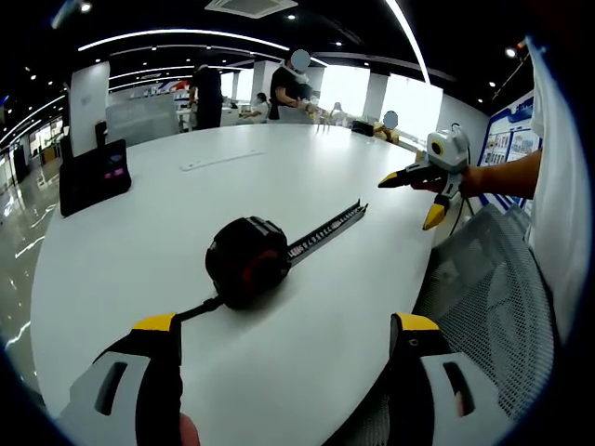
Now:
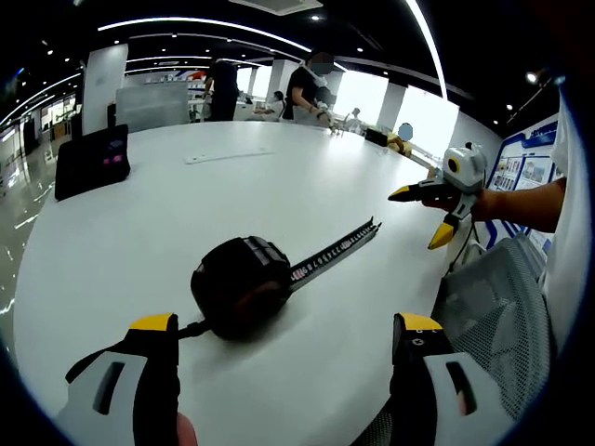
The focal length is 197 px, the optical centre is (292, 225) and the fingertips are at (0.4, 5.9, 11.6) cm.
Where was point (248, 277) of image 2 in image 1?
[251, 248]
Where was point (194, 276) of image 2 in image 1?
[208, 253]
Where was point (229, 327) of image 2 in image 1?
[237, 296]
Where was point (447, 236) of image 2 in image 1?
[440, 215]
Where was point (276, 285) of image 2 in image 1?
[276, 254]
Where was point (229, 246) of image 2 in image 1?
[234, 225]
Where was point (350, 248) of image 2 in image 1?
[340, 227]
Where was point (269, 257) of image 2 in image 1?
[268, 230]
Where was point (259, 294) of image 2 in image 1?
[262, 260]
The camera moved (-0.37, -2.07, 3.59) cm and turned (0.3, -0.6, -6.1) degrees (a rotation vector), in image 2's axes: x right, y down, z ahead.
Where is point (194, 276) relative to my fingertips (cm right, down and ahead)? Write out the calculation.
In image 1: (208, 253)
Lens distortion: too large to triangulate
Depth ≈ 13.8 cm
Right of the camera ≈ -7.7 cm
Down from the camera ≈ 4.0 cm
Offset = (right, down, depth) − fingertips = (-7.7, 4.0, 13.8) − (0.4, 5.9, 11.6) = (-8.1, -1.9, 2.2) cm
Would closing now pinch that exact spot? no
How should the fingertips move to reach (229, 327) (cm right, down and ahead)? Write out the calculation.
In image 1: (237, 296)
Lens distortion: too large to triangulate
Depth ≈ 14.2 cm
Right of the camera ≈ -5.3 cm
Down from the camera ≈ 8.5 cm
Offset = (right, down, depth) − fingertips = (-5.3, 8.5, 14.2) − (0.4, 5.9, 11.6) = (-5.7, 2.6, 2.6) cm
Would closing now pinch that exact spot? no
